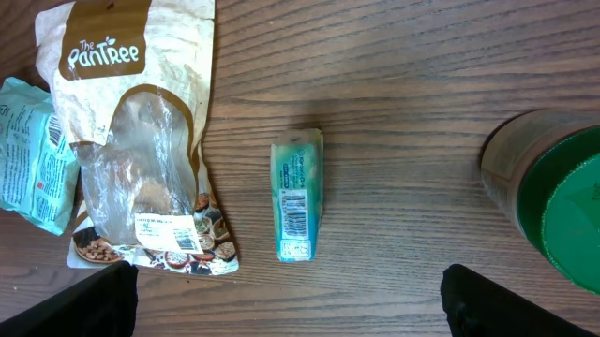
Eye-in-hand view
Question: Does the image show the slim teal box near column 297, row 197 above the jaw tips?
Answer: Yes

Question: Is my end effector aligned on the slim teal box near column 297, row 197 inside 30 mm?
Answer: Yes

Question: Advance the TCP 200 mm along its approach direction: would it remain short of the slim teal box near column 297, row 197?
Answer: No

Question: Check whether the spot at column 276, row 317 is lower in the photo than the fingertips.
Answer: Yes

